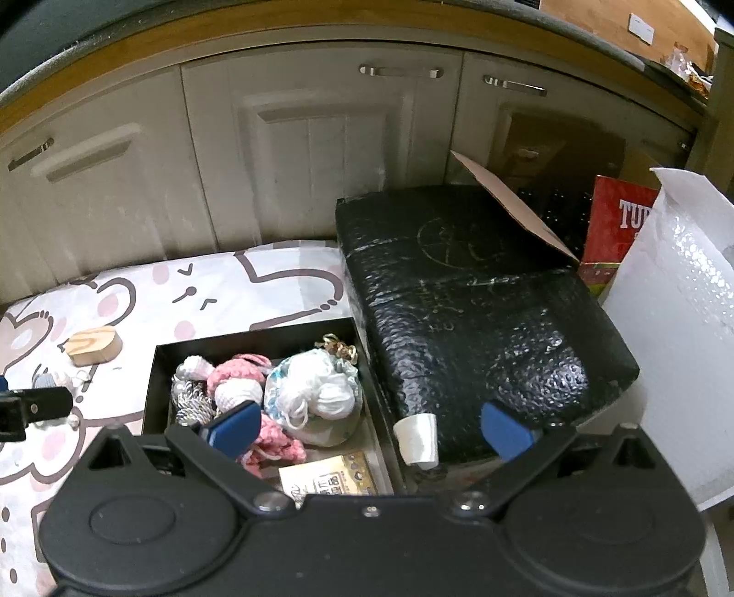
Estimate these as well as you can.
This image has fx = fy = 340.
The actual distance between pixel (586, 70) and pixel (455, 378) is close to 447mm.
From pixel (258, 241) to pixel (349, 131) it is 195mm.
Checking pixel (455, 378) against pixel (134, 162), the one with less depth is pixel (455, 378).
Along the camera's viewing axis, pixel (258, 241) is 443mm out.
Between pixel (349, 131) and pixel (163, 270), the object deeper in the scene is pixel (163, 270).
